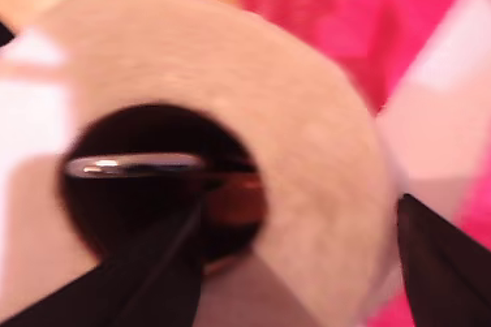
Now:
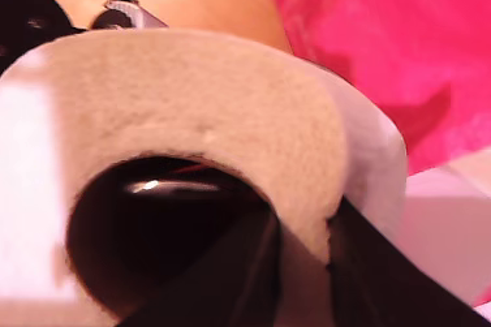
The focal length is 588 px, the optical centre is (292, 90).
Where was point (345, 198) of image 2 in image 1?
moved
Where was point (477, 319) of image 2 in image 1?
on the gripper
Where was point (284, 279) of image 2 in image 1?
moved
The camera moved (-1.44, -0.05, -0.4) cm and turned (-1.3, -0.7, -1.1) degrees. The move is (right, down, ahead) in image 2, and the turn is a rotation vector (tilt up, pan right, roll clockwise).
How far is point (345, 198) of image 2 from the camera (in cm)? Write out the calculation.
Match in image 1: it moved, so can't triangulate
Estimated depth ≈ 12.0 cm
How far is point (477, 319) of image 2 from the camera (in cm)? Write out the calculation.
Match in image 1: it moves with the camera, so can't triangulate
Estimated depth ≈ 8.1 cm
